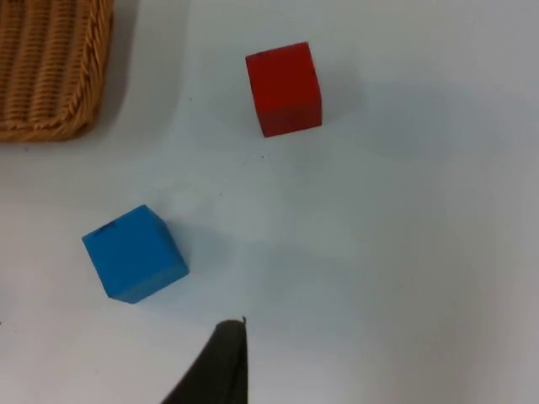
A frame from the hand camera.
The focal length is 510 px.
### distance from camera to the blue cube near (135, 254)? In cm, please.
It's about 35.1 cm away.

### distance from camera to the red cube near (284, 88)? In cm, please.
It's about 37.4 cm away.

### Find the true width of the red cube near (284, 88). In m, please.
Around 0.048 m across.

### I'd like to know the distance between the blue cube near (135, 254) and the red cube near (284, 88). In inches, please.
They're about 6.3 in apart.

